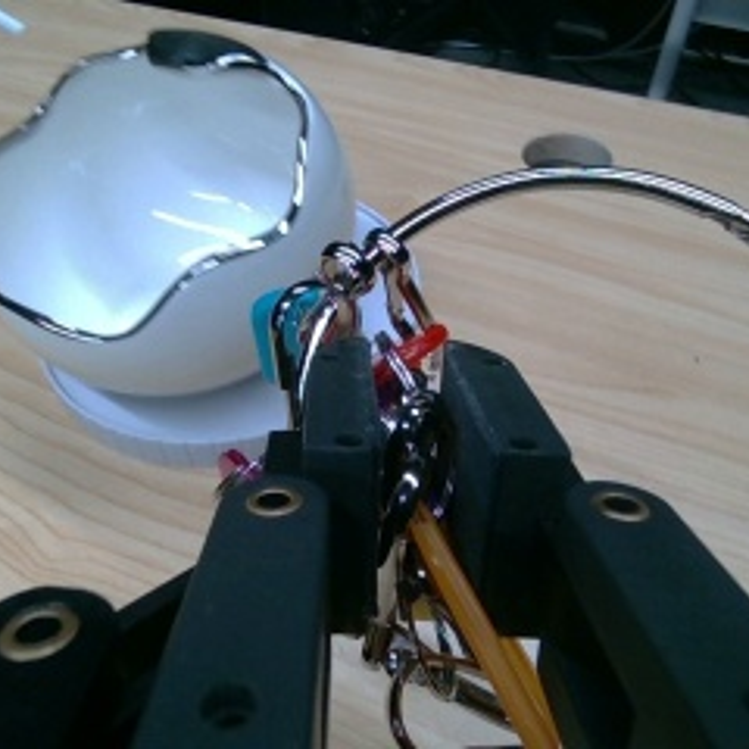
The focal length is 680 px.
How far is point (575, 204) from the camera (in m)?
0.354
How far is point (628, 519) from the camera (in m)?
0.070
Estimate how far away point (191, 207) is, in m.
0.297
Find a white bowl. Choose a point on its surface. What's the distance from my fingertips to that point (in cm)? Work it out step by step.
Where the fingertips would meet: pixel (402, 413), depth ≈ 11.2 cm
White bowl: pixel (157, 204), depth ≈ 29.7 cm
Forward = object depth − fingertip depth = 29.7 − 11.2 = 18.5 cm
Right of the fingertips ≈ -9.2 cm
Down from the fingertips ≈ -8.1 cm
Straight-line distance = √(forward² + right² + down²) = √(18.5² + (-9.2)² + (-8.1)²) = 22.2 cm
